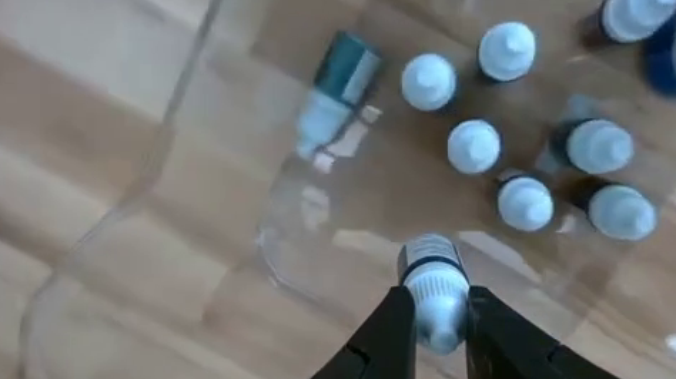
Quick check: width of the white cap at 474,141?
~17 millimetres.

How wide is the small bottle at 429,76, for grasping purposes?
~17 millimetres.

